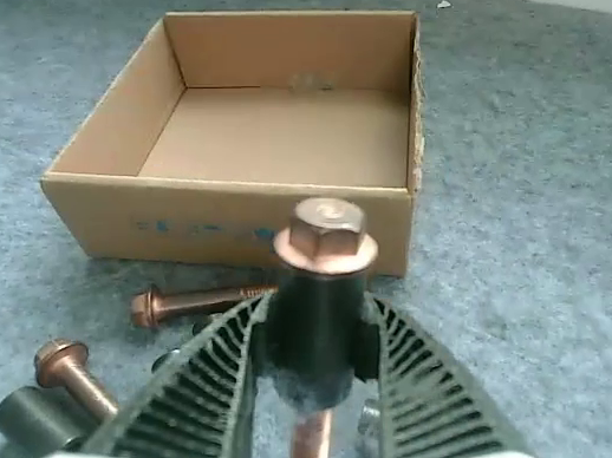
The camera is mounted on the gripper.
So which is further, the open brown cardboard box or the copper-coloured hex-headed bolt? The open brown cardboard box
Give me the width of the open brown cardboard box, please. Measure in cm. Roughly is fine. Approximately 16 centimeters
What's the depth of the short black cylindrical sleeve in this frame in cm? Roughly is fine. Approximately 10 centimeters
